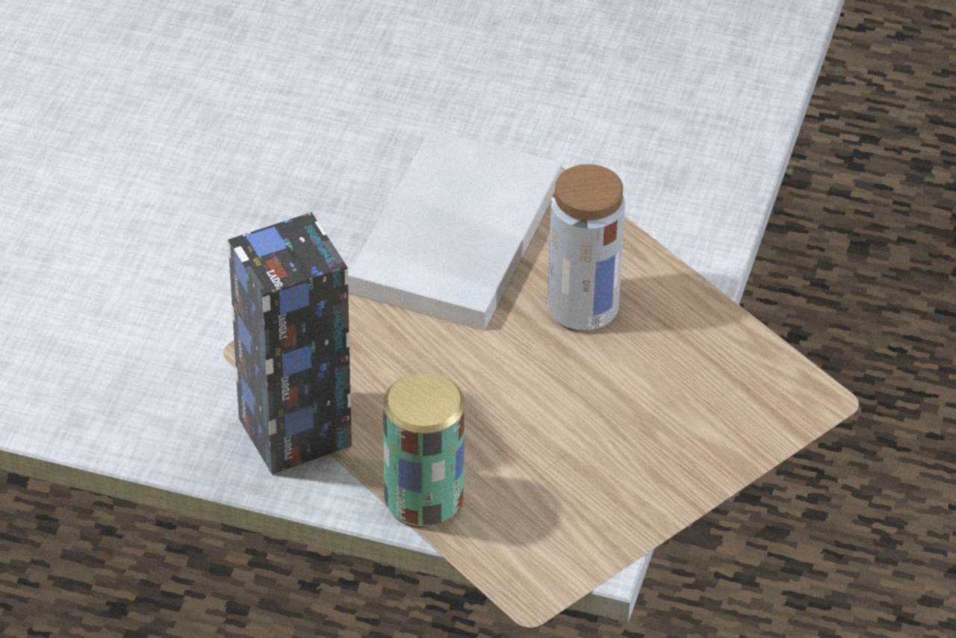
Query: Which of these is closer to the viewer: point (289, 106) or the can located at (423, 448)? Use a full sentence.
Result: Comparing how far point (289, 106) and the can located at (423, 448) are from the camera, the nearer is the can located at (423, 448).
Query: What's the depth of the jar located at (585, 246) in this frame? Give it in metres. Use a full sentence.
Result: The scene depth at the jar located at (585, 246) is 2.69 m.
Query: what is distance of the box located at (455, 228) to the camera
Give it in metres. Use a full sentence.
Result: Looking through the camera, the box located at (455, 228) is about 2.83 m away.
Query: What is the depth value of point (467, 301)? Give it in metres. Use a full sentence.
Result: The picture puts point (467, 301) at a depth of 2.76 m.
Query: What's the distance from my viewpoint to point (279, 444)? Give it in metres. Use a full sentence.
Result: From where the picture was taken, point (279, 444) is about 2.63 m away.
